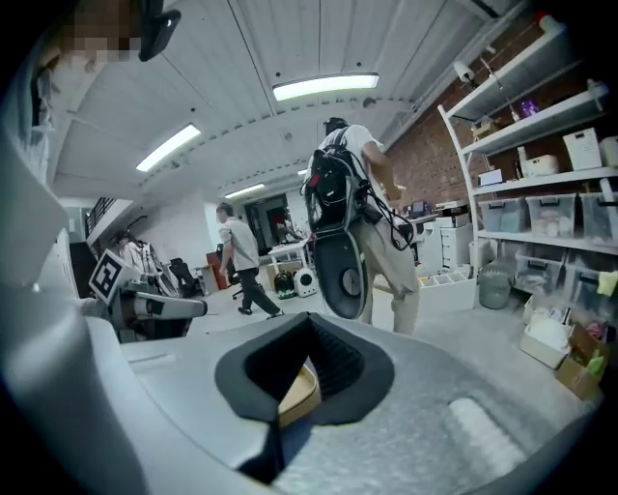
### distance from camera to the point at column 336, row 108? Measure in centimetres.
Somewhere near 181.7 cm.

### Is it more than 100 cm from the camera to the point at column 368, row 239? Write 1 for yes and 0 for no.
0

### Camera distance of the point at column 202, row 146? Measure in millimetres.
Maybe 1912 mm.

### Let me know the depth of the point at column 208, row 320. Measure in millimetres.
Close to 1837 mm.

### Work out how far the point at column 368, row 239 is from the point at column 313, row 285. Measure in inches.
About 62.7 in.

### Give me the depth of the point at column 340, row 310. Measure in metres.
Close to 0.715 m.

